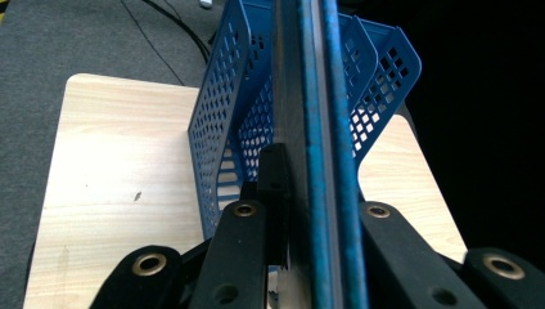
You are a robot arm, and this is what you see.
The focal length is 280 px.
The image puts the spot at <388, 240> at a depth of 6.5 cm.
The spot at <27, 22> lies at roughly 112.5 cm from the camera.
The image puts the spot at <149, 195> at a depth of 41.6 cm.
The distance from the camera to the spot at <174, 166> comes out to 45.2 cm.
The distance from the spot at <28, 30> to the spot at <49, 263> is 122.6 cm.
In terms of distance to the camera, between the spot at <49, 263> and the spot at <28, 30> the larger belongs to the spot at <28, 30>.
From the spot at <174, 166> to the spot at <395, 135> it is 56.0 cm.
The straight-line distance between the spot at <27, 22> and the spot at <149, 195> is 122.8 cm.
